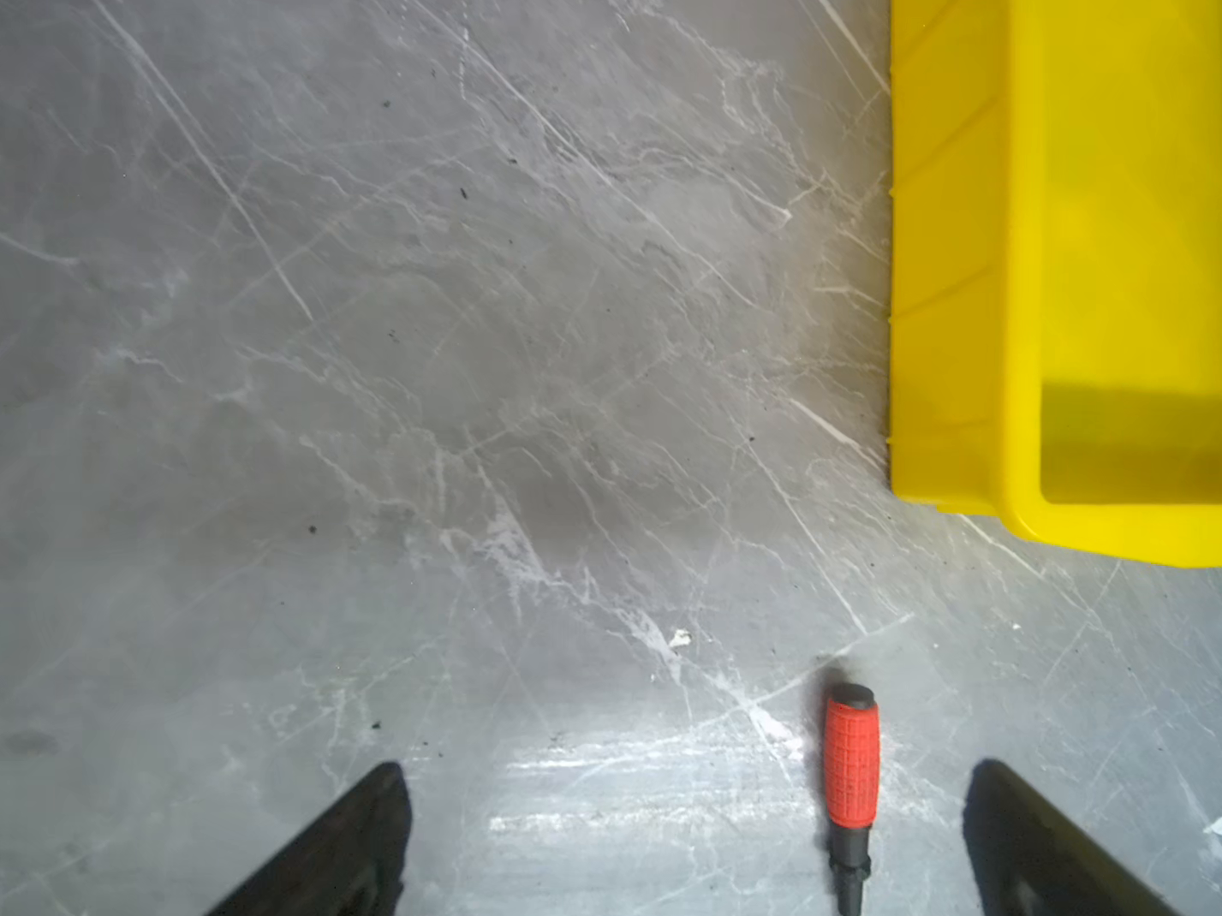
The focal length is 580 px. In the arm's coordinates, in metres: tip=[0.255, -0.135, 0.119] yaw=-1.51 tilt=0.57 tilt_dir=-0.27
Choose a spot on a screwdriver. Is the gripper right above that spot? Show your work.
Screwdriver: at (852, 710)
Going straight down, the gripper lands at: (627, 647)
Error right in the image ~ 0.078 m
Error up in the image ~ -0.021 m
Image right, in the arm's axes = (cos(yaw), sin(yaw)) = (cos(-1.51), sin(-1.51)) = (0.061, -0.998)
Image up, in the arm's axes = (-sin(yaw), cos(yaw)) = (0.998, 0.061)
Move = error right * image right + error up * image up = 0.078 * (0.061, -0.998) + (-0.021) * (0.998, 0.061) = (-0.016, -0.079) m
Target = tip + move = (0.255, -0.135) + (-0.016, -0.079) = (0.239, -0.214) m
Length of the move = sqrt((-0.016)**2 + (-0.079)**2) = 0.081 m
Lined up (within 0.02 m)? 0.081 >= 0.02, so no
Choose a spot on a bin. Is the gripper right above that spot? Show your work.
Bin: at (1195, 314)
Going straight down, the gripper lands at: (627, 647)
Error right in the image ~ 0.252 m
Error up in the image ~ 0.125 m
Image right, in the arm's axes = (cos(yaw), sin(yaw)) = (cos(-1.51), sin(-1.51)) = (0.061, -0.998)
Image up, in the arm's axes = (-sin(yaw), cos(yaw)) = (0.998, 0.061)
Move = error right * image right + error up * image up = 0.252 * (0.061, -0.998) + 0.125 * (0.998, 0.061) = (0.140, -0.244) m
Target = tip + move = (0.255, -0.135) + (0.140, -0.244) = (0.395, -0.379) m
Length of the move = sqrt(0.140**2 + (-0.244)**2) = 0.281 m
Lined up (within 0.02 m)? 0.281 >= 0.02, so no
